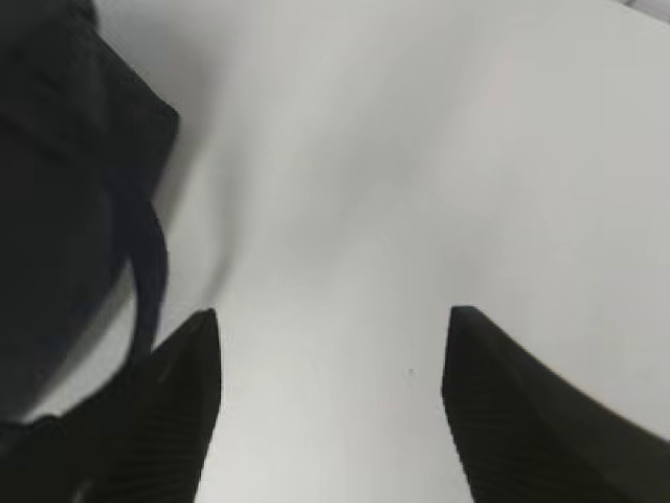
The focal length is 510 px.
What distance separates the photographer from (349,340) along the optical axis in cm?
32.5

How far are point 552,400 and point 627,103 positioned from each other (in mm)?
346

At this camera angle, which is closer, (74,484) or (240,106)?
(74,484)

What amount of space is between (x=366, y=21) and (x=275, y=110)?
0.09m

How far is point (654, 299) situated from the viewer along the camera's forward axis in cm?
33.4

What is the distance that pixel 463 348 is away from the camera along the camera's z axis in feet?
0.35

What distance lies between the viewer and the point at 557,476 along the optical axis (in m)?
0.07

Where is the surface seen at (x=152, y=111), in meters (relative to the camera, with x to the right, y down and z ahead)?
(-0.117, -0.076, 0.325)

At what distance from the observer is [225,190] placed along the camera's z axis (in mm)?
342

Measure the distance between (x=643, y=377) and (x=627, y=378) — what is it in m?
0.01

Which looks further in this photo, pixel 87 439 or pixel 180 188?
pixel 180 188

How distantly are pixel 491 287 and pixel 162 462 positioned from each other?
0.28m

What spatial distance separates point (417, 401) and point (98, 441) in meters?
0.27

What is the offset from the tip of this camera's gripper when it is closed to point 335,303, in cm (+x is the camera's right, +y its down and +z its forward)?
(0.0, 2.0, 20.8)

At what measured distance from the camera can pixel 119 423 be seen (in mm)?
74

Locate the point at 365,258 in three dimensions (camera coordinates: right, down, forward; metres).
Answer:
(0.019, 0.017, 0.335)

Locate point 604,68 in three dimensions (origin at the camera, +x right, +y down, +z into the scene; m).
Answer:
(0.188, -0.115, 0.365)

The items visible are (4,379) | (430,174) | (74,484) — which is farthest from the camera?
(430,174)

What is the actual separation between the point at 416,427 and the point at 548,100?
9.32 inches

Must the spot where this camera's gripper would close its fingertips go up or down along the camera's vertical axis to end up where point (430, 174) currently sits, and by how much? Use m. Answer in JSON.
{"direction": "up", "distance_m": 0.065}

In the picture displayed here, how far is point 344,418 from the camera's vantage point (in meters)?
0.32

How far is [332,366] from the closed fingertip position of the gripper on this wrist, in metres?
0.21

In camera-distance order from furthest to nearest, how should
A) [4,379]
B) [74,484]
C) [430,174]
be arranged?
[430,174] > [4,379] > [74,484]

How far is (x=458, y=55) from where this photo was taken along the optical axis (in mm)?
365

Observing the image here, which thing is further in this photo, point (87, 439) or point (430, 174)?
point (430, 174)

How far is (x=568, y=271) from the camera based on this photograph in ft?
1.10

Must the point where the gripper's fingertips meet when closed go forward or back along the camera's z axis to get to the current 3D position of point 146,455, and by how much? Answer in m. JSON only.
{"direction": "back", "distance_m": 0.045}
